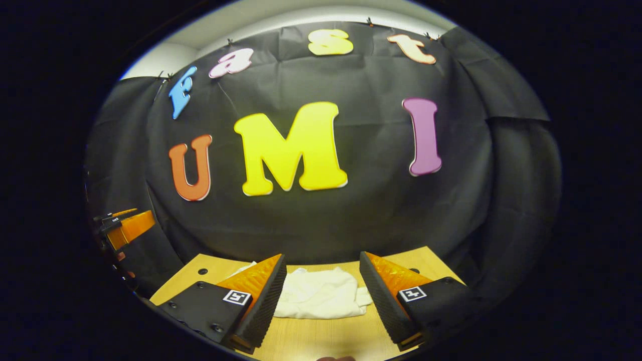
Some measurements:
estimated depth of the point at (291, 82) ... 443 millimeters
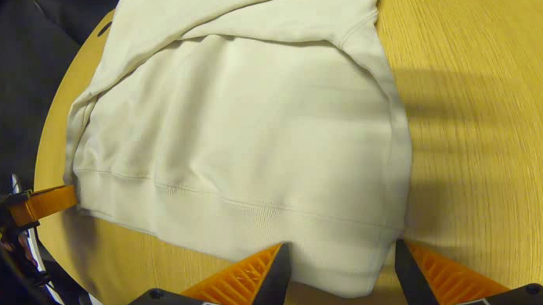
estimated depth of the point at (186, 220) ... 191 millimeters
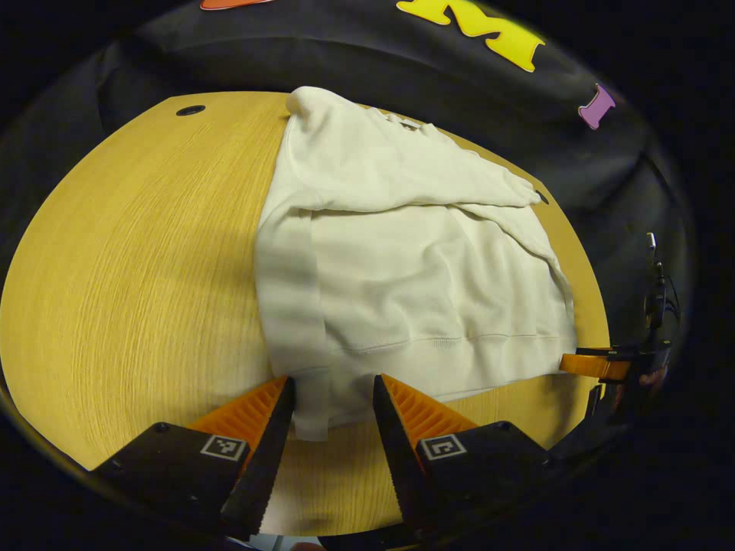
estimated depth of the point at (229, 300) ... 141 millimeters
